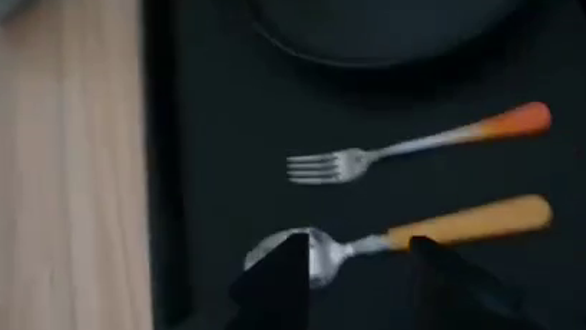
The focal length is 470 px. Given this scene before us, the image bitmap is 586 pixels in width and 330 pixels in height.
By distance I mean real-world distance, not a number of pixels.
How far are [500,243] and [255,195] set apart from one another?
173 millimetres

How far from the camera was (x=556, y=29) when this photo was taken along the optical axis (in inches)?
11.76

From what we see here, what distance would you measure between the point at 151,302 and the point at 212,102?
0.16m

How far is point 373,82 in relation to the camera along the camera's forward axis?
1.111ft

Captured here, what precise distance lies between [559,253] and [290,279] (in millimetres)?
238

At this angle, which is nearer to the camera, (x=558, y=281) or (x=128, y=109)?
(x=558, y=281)

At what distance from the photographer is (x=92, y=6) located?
0.47 meters

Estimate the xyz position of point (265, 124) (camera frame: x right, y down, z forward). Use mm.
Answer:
(-21, -31, 364)

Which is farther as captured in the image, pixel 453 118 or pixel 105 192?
pixel 105 192

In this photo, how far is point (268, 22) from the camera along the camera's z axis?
15.30 inches

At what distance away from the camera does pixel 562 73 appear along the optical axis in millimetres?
289

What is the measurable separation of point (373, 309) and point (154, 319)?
158 millimetres

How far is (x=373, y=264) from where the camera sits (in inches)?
11.76

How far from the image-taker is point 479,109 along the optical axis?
0.992ft

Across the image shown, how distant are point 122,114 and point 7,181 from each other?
13.2cm

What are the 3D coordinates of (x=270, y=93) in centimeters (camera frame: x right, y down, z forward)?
(-1.7, -5.6, 37.1)

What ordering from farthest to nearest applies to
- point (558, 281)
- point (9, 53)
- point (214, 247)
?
point (9, 53) → point (214, 247) → point (558, 281)

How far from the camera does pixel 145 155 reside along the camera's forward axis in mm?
378

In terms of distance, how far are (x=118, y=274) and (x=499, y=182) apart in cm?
28.8

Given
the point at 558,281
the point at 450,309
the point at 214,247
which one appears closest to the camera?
the point at 450,309

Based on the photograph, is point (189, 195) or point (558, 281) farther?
point (189, 195)

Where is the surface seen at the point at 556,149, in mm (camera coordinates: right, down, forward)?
(163, -9, 276)

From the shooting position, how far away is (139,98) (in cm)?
41.5
